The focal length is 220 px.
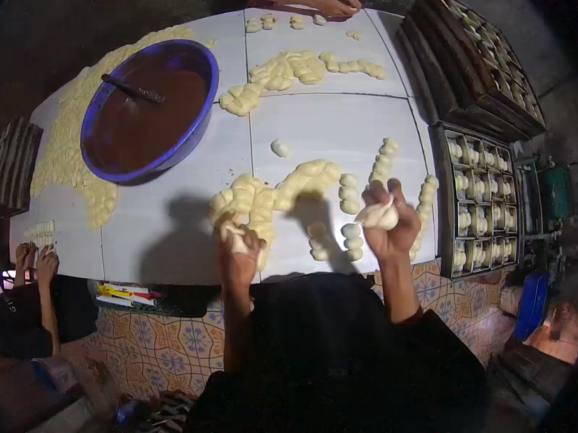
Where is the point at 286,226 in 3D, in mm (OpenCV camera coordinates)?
(-6, 23, 521)

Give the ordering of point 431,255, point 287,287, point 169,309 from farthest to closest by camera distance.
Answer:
point 169,309 > point 431,255 > point 287,287

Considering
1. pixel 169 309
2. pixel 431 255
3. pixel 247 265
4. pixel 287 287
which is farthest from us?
pixel 169 309

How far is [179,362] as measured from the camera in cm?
129.9

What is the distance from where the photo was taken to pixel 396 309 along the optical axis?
0.332 meters

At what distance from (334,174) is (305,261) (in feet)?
0.729

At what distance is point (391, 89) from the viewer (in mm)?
556

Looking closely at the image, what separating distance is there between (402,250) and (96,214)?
2.569ft

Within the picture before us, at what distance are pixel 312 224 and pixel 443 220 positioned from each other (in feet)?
1.291

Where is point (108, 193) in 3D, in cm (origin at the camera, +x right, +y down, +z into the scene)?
(-53.3, -7.2, 49.5)

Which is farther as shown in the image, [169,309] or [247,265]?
[169,309]

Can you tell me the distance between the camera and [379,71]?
55.2 centimetres

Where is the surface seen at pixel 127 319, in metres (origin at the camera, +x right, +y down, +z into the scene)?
(-1.303, 0.864, 1.316)

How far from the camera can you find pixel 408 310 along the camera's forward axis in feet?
1.086

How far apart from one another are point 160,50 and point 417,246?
92.9cm

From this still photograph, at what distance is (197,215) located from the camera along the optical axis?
20.71 inches

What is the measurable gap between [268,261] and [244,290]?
11.5 cm

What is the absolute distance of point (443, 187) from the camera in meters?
0.528

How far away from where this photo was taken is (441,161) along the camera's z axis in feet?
1.723

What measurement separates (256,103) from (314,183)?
269mm

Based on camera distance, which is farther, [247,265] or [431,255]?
[431,255]

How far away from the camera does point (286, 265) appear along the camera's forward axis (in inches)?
20.27
